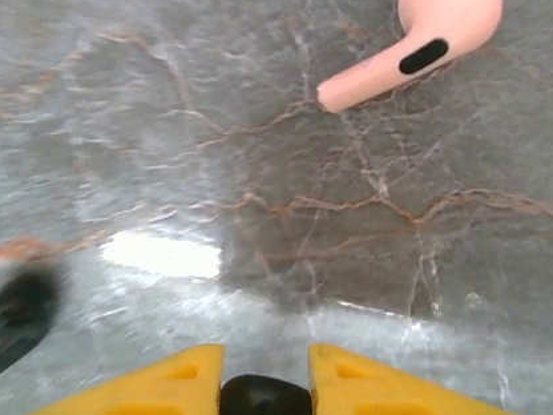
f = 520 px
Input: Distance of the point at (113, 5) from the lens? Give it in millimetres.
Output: Roughly 95 millimetres.
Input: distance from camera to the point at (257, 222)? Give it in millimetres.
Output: Roughly 106 millimetres.
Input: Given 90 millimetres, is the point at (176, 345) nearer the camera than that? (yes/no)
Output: No.
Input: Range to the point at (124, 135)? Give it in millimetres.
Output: Roughly 104 millimetres.
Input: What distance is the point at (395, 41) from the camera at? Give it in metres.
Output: Roughly 0.090 metres.
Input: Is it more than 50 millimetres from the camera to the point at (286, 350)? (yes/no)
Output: Yes.
